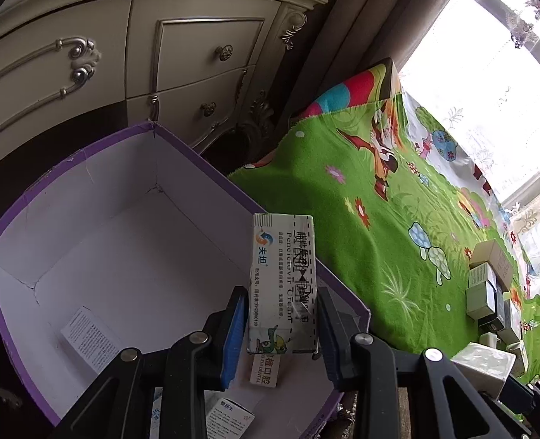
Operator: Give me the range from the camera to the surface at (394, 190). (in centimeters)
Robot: 31.7 centimeters
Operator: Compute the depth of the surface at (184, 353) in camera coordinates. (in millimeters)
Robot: 67 millimeters
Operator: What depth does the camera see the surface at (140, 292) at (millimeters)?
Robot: 232 millimeters
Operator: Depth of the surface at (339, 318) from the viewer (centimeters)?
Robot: 8.8 centimeters
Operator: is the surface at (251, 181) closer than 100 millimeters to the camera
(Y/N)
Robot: N
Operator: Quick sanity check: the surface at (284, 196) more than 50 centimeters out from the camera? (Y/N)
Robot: N
